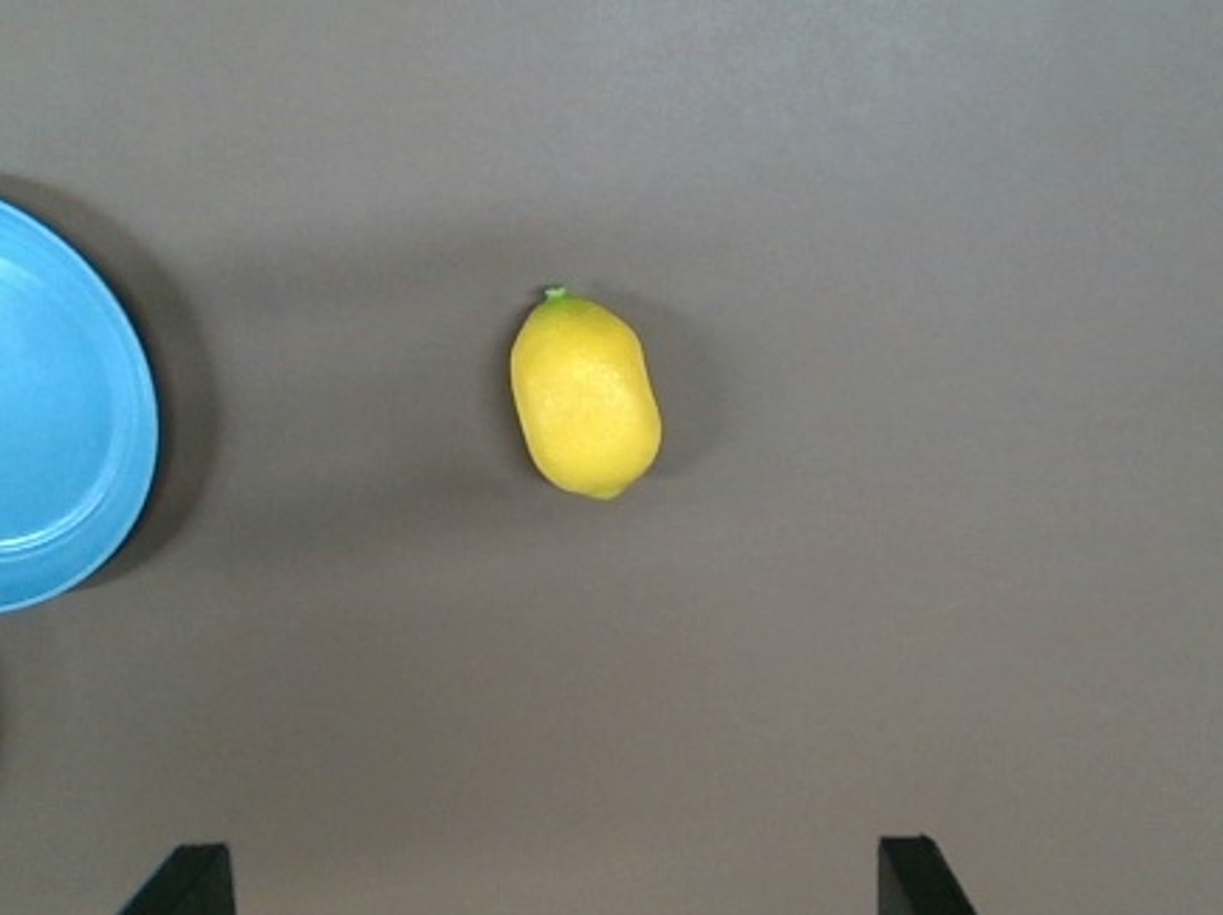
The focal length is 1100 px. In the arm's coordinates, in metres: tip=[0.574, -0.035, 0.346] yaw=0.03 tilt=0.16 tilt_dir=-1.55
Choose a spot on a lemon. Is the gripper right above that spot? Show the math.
Lemon: pixel (583, 393)
Going straight down, the gripper lands at: (596, 406)
Gap right in the image ≈ -0.005 m
Gap up in the image ≈ 0.005 m
Image right, in the arm's axes = (cos(yaw), sin(yaw)) = (cos(0.03), sin(0.03)) = (1.000, 0.030)
Image up, in the arm's axes = (-sin(yaw), cos(yaw)) = (-0.030, 1.000)
Move = gap right × image right + gap up × image up = -0.005 × (1.000, 0.030) + 0.005 × (-0.030, 1.000) = (-0.005, 0.005) m
Target = tip + move = (0.574, -0.035) + (-0.005, 0.005) = (0.569, -0.030) m
Length of the move = √((-0.005)² + 0.005²) = 0.007 m
Lined up (within 0.02 m)? 0.007 < 0.02, so yes
